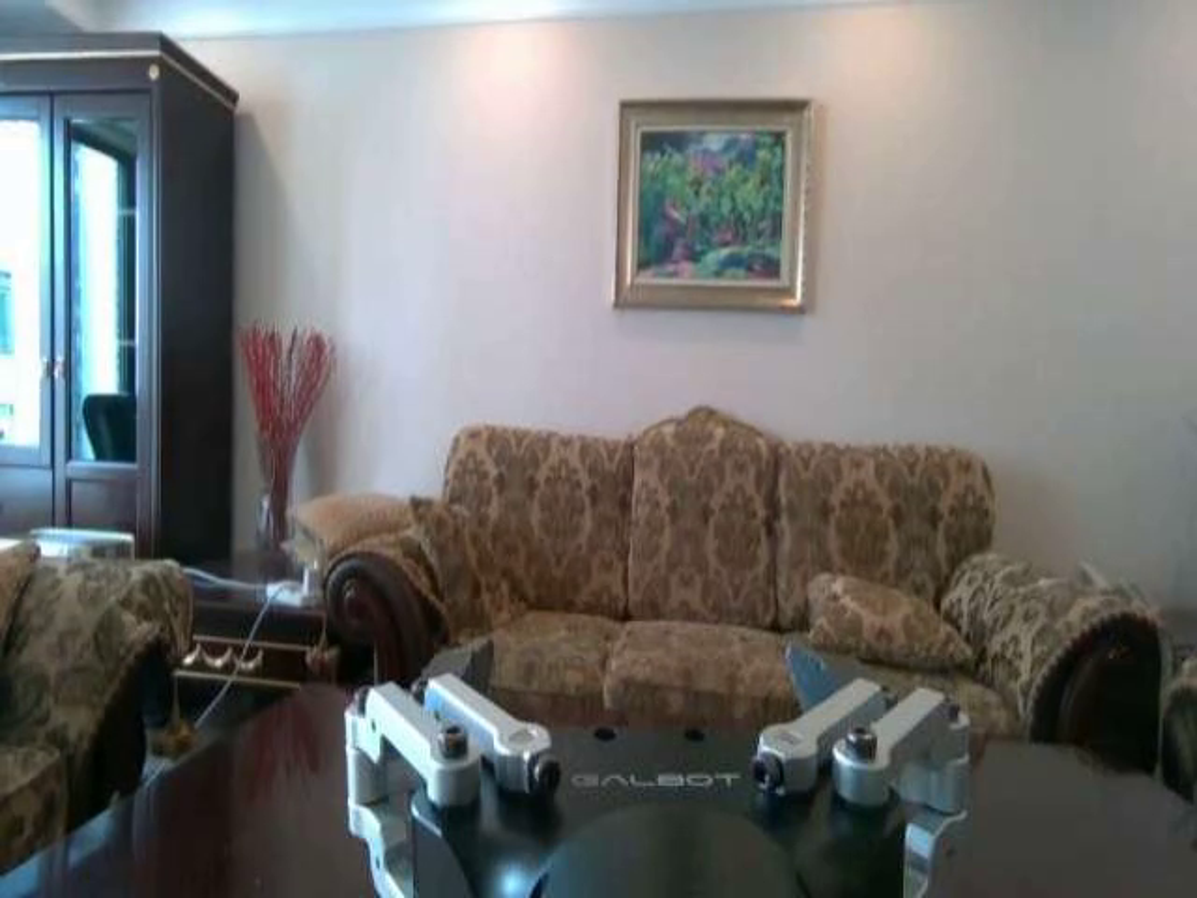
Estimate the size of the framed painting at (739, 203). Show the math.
Physical size ≈ 79.1 cm
Opposite edges: (620, 200), (807, 205)
Apparent size = √((807 - 620)² + (205 - 200)²) = 187 px
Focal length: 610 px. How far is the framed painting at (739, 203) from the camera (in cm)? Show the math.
Distance = focal length × physical size / apparent size = 610 × 79.1 / 187 = 258.0 cm
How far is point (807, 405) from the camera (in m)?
2.570
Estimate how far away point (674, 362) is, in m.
2.651
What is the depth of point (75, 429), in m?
2.555
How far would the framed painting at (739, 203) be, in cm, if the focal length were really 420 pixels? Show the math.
Distance = focal length × physical size / apparent size = 420 × 79.1 / 187 = 177.7 cm
